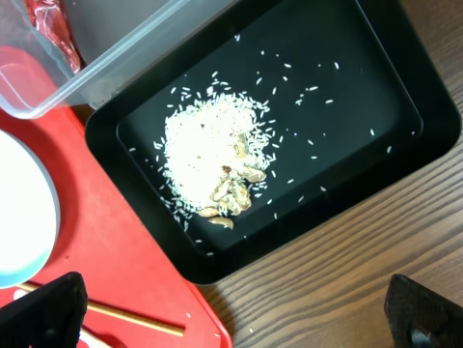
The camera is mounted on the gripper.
Say whether I should move up or down, in my camera's view, to point at the black tray at (x=385, y=87).
Answer: Up
what is distance of the black tray at (x=385, y=87) to the camera
In meters, please.
Answer: 0.274 meters
Compute the lateral displacement of the black tray at (x=385, y=87) from the center of the fingertips. In meters, please.
Answer: Right 0.131 meters
